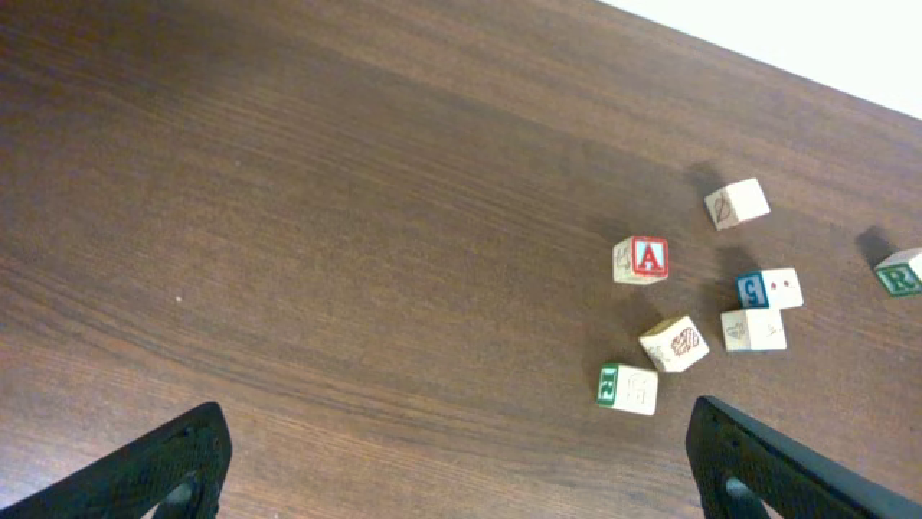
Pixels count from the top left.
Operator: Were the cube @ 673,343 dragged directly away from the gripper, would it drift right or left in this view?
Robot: right
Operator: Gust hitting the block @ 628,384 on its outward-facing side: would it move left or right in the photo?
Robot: left
